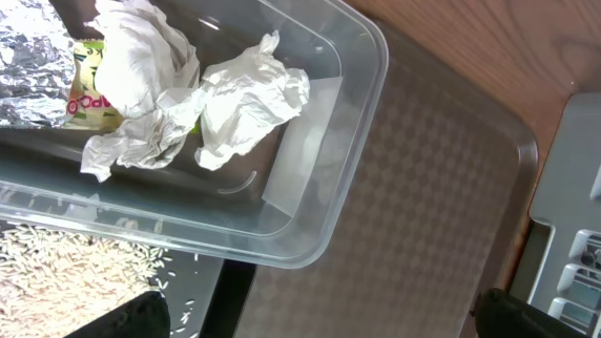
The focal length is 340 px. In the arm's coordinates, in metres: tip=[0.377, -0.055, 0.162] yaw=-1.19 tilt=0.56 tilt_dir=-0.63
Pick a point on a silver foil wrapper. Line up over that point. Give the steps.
Silver foil wrapper: at (26, 41)
Going straight down, the gripper lands at: (232, 224)
Offset right in the image: about -0.087 m
Offset up in the image: about 0.092 m
Image right, in the arm's axes = (cos(yaw), sin(yaw)) = (cos(-1.19), sin(-1.19)) = (0.372, -0.928)
Image up, in the arm's axes = (-sin(yaw), cos(yaw)) = (0.928, 0.372)
Move = offset right * image right + offset up * image up = -0.087 * (0.372, -0.928) + 0.092 * (0.928, 0.372) = (0.053, 0.115) m
Goal = tip + move = (0.377, -0.055) + (0.053, 0.115) = (0.430, 0.060) m
Distance to move = sqrt(0.053^2 + 0.115^2) = 0.127 m
Lined up already (within 0.02 m)? 0.127 >= 0.02, so no
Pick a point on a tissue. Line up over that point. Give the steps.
Tissue: at (255, 90)
Going straight down, the gripper lands at: (232, 224)
Offset right in the image: about 0.018 m
Offset up in the image: about 0.069 m
Image right, in the arm's axes = (cos(yaw), sin(yaw)) = (cos(-1.19), sin(-1.19)) = (0.372, -0.928)
Image up, in the arm's axes = (-sin(yaw), cos(yaw)) = (0.928, 0.372)
Move = offset right * image right + offset up * image up = 0.018 * (0.372, -0.928) + 0.069 * (0.928, 0.372) = (0.071, 0.009) m
Goal = tip + move = (0.377, -0.055) + (0.071, 0.009) = (0.448, -0.046) m
Distance to move = sqrt(0.071^2 + 0.009^2) = 0.072 m
Lined up already (within 0.02 m)? 0.072 >= 0.02, so no
